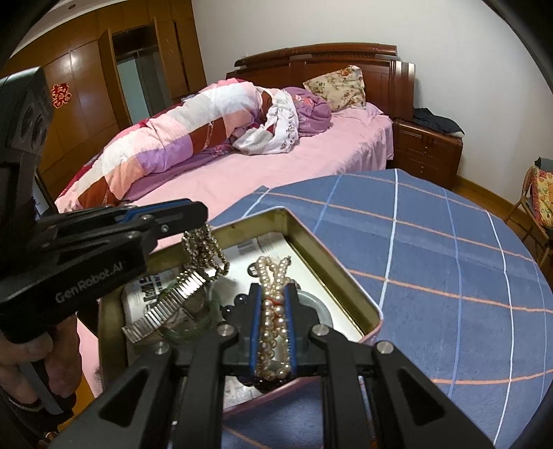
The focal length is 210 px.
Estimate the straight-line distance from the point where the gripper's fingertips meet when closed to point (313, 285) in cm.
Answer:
7.1

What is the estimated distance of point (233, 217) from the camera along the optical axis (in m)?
0.273

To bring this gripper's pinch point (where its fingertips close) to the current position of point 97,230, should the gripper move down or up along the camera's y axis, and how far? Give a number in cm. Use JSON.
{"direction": "up", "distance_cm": 3.9}

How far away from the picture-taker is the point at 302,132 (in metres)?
0.931

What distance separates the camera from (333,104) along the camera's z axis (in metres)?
1.213

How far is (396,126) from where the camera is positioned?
112.3cm

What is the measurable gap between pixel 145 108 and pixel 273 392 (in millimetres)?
3803

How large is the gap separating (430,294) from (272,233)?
0.600ft

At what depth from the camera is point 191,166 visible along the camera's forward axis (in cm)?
80.6

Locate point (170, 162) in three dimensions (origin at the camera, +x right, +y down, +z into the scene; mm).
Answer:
(-391, -289, 737)

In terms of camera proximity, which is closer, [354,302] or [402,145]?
[354,302]

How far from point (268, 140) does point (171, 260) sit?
739 millimetres

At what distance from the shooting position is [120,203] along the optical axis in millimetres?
698

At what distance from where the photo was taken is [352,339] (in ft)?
0.466

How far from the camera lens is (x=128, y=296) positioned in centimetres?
18.0

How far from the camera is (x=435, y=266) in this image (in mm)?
177

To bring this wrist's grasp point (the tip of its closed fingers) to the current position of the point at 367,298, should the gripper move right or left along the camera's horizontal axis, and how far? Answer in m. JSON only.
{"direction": "right", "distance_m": 0.065}

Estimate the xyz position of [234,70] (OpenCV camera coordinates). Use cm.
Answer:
(-43.6, -208.5, 203.6)

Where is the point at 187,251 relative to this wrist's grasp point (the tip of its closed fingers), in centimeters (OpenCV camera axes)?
(-6.6, -2.4, 2.9)

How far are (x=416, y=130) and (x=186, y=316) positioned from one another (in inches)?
62.07

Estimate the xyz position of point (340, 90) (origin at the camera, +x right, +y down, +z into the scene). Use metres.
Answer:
(0.498, -1.030, 1.176)

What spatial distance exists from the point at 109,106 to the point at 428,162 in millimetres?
3166

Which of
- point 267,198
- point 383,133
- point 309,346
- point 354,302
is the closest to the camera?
point 309,346

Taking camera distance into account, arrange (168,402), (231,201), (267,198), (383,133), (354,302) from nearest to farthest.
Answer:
1. (168,402)
2. (354,302)
3. (267,198)
4. (231,201)
5. (383,133)

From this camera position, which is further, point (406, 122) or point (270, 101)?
point (406, 122)

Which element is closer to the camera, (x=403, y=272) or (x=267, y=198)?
(x=403, y=272)

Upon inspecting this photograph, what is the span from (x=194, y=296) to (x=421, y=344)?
0.653 feet
